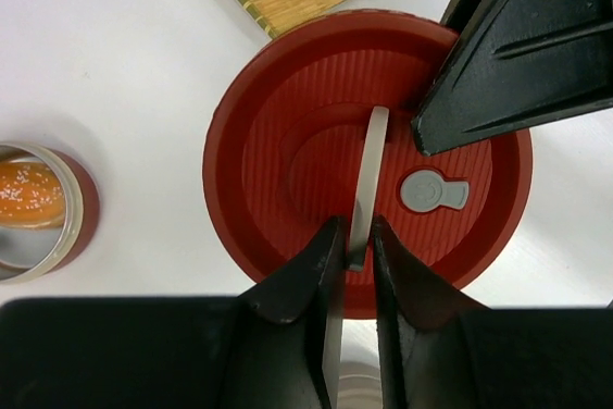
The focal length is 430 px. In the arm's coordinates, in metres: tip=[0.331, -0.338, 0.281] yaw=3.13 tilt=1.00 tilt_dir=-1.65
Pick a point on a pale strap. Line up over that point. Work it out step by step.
Pale strap: at (370, 170)
Going straight down, the gripper lands at: (356, 224)
Gap right in the picture ≈ 0.003 m
Gap up in the picture ≈ 0.017 m
Picture right, in the arm's axes = (cos(yaw), sin(yaw)) = (cos(3.13), sin(3.13)) = (-1.000, 0.012)
Picture up, in the arm's axes = (-sin(yaw), cos(yaw)) = (-0.012, -1.000)
Move = gap right × picture right + gap up × picture up = 0.003 × (-1.000, 0.012) + 0.017 × (-0.012, -1.000) = (-0.003, -0.017) m
New position = tip + move = (0.331, -0.338) + (-0.003, -0.017) = (0.328, -0.355) m
Length of the move = √((-0.003)² + (-0.017)²) = 0.017 m
Lined up before moving (within 0.02 m)? 0.017 < 0.02, so yes
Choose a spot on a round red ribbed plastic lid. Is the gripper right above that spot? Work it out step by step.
Round red ribbed plastic lid: at (261, 137)
Going straight down, the gripper lands at: (356, 224)
Gap right in the picture ≈ -0.033 m
Gap up in the picture ≈ 0.030 m
Picture right, in the arm's axes = (cos(yaw), sin(yaw)) = (cos(3.13), sin(3.13)) = (-1.000, 0.012)
Picture up, in the arm's axes = (-sin(yaw), cos(yaw)) = (-0.012, -1.000)
Move = gap right × picture right + gap up × picture up = -0.033 × (-1.000, 0.012) + 0.030 × (-0.012, -1.000) = (0.033, -0.030) m
New position = tip + move = (0.331, -0.338) + (0.033, -0.030) = (0.364, -0.368) m
Length of the move = √(0.033² + (-0.030)²) = 0.045 m
Lined up (within 0.02 m)? 0.045 ≥ 0.02, so no
